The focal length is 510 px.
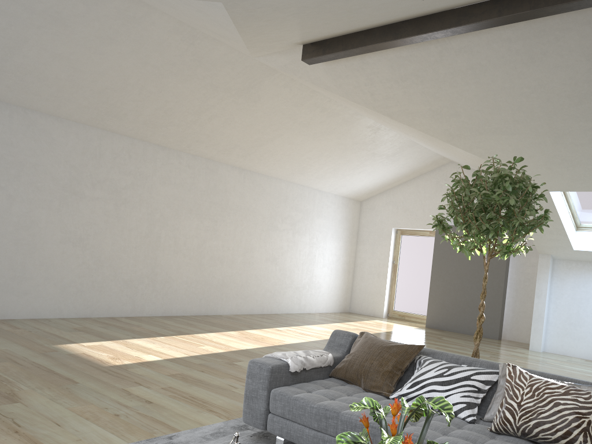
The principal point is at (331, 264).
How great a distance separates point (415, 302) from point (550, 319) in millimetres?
3431

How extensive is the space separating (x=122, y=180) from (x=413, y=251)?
6.70 meters

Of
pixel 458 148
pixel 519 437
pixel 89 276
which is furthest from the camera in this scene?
pixel 89 276

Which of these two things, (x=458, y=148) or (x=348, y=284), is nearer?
(x=458, y=148)

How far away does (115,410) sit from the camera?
3562 millimetres

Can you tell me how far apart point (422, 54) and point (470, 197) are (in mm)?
2903

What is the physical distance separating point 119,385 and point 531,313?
8.18 metres

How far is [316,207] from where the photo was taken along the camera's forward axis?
1145 cm

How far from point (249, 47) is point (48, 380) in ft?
12.7

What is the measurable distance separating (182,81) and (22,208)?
106 inches

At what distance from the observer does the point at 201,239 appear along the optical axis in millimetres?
9055

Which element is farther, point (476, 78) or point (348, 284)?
point (348, 284)

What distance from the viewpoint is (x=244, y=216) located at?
9794 mm

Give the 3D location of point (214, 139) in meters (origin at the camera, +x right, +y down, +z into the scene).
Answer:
(-1.91, -2.05, 8.40)

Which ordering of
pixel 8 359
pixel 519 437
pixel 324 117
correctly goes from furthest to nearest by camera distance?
pixel 324 117, pixel 8 359, pixel 519 437

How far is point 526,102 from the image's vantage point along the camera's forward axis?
570cm

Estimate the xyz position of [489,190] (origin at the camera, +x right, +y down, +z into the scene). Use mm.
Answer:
(1031, -482, 3340)

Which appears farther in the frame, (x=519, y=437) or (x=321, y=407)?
(x=321, y=407)

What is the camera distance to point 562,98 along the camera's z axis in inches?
215

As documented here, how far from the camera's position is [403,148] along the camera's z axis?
33.5 feet

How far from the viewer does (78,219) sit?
7341 millimetres

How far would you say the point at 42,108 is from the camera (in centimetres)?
676

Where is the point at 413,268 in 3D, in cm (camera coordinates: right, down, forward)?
(192, 9, 1200)
